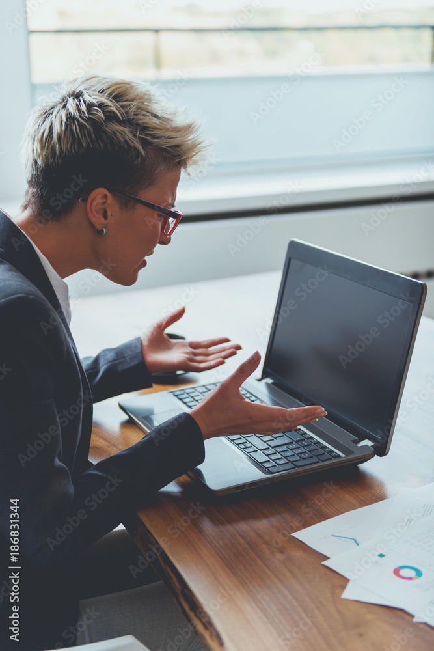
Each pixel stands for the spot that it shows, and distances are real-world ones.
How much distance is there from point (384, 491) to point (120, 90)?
2.52 feet

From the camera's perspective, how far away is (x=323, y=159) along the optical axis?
3082 mm

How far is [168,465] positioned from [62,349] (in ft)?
0.74

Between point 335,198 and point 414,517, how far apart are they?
6.50 feet

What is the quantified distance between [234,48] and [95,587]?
240 centimetres

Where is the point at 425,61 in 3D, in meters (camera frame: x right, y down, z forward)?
(1.10, -1.40, 3.30)

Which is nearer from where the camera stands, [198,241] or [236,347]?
[236,347]

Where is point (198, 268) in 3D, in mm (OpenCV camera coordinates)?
(-71, -223, 2449)

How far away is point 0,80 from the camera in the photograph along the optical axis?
217cm

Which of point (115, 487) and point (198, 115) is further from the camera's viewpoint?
point (198, 115)

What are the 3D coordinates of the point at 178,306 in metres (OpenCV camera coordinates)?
(-0.11, -0.05, 1.83)

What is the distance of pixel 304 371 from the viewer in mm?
1174

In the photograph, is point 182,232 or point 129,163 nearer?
point 129,163

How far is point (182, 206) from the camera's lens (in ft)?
7.70

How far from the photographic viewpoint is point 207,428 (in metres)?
0.94

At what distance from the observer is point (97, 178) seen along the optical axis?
1.01 metres

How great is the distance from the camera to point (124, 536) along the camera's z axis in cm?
123

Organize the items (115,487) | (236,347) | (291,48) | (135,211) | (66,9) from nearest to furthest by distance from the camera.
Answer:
(115,487), (135,211), (236,347), (66,9), (291,48)

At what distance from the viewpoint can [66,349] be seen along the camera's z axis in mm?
902

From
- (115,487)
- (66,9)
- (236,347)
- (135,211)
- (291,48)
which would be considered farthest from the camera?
(291,48)

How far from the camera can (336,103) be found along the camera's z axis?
3.08 m

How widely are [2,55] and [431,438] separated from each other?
190 centimetres

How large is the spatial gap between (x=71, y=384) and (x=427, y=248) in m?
2.37
